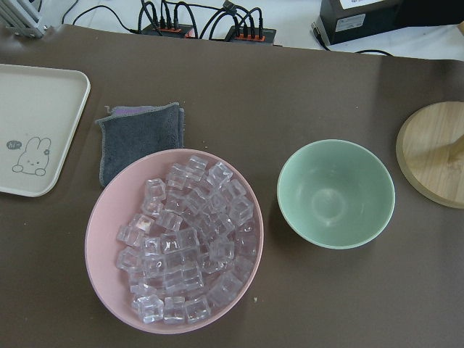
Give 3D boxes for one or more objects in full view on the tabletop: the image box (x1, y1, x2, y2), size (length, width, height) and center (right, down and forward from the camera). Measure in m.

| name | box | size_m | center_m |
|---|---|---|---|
| pink bowl | [85, 149, 264, 334] | [0.198, 0.194, 0.093] | [-0.061, 0.080, 0.411] |
| green bowl | [277, 139, 395, 249] | [0.130, 0.129, 0.055] | [0.126, 0.029, 0.423] |

